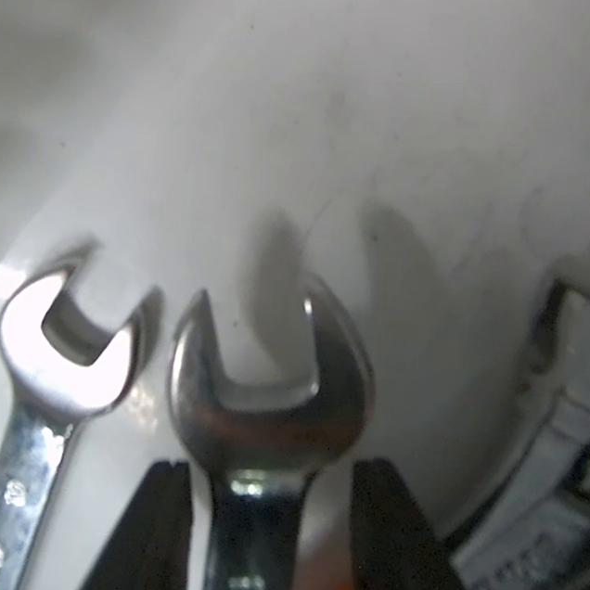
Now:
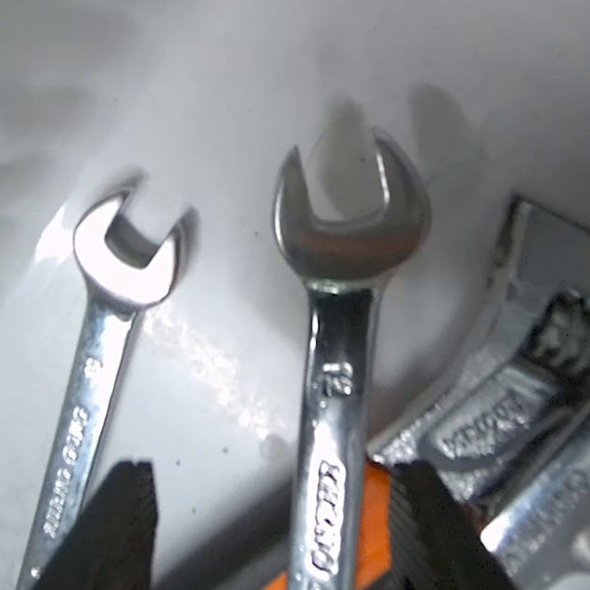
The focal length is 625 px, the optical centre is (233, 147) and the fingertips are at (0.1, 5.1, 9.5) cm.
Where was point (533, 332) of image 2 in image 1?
[581, 459]
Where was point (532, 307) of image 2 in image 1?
[579, 427]
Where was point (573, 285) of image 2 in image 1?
out of view
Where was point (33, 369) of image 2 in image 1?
out of view
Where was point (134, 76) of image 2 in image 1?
[88, 113]
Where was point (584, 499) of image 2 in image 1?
out of view
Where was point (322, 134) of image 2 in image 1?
[323, 205]
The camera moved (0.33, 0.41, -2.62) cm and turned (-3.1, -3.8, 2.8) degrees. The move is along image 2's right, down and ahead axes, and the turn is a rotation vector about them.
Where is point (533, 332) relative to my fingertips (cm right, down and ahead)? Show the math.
Same point in image 1: (581, 459)
Lens distortion: small
Corrected for the turn = (581, 459) rotated by (3.1, 3.8, -2.8) degrees = (642, 411)
Parallax in x = 642 − 533 = 109 px
Pixels from centre = 642 − 233 = 409 px
Depth = (focal length × move right − pixels from centre × move ahead) / parallax = (625 × 0.33 − 409 × (-2.62)) / 109 = (206.25 − (-1071.58)) / 109 = 1277.83 / 109 = 11.7 cm
Right of the camera ≈ 5.6 cm
Down from the camera ≈ 3.2 cm
From the fingertips = (right, down, depth) − fingertips = (5.6, 3.2, 11.7) − (0.1, 5.1, 9.5) = (5.5, -1.9, 2.2) cm
Between the fingers? no
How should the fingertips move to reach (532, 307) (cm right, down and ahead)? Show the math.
Same point in image 1: (579, 427)
Lens distortion: small
Corrected for the turn = (579, 427) rotated by (3.1, 3.8, -2.8) degrees = (640, 379)
Parallax in x = 640 − 532 = 108 px
Pixels from centre = 640 − 233 = 407 px
Depth = (focal length × move right − pixels from centre × move ahead) / parallax = (625 × 0.33 − 407 × (-2.62)) / 108 = (206.25 − (-1066.34)) / 108 = 1272.59 / 108 = 11.8 cm
Right of the camera ≈ 5.7 cm
Down from the camera ≈ 2.8 cm
From the fingertips = (right, down, depth) − fingertips = (5.7, 2.8, 11.8) − (0.1, 5.1, 9.5) = (5.6, -2.3, 2.3) cm
Between the fingers? no
